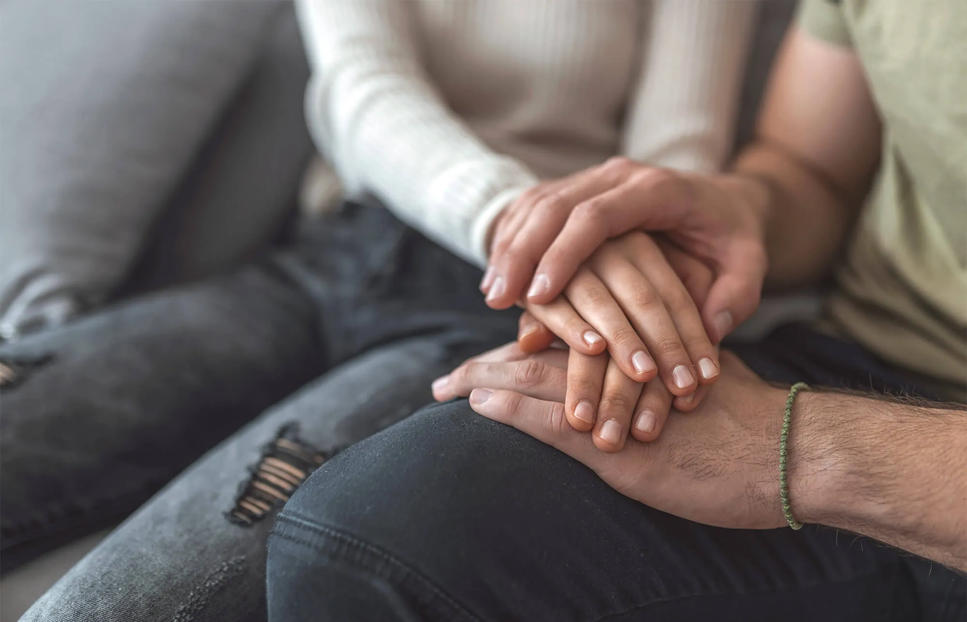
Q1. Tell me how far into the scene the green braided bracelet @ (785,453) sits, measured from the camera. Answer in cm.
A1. approx. 43.5 centimetres

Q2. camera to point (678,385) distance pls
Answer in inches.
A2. approx. 17.7 inches

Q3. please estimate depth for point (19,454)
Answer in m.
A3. approx. 0.539 metres

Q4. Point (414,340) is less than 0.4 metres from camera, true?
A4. no

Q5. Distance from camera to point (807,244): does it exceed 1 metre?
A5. no

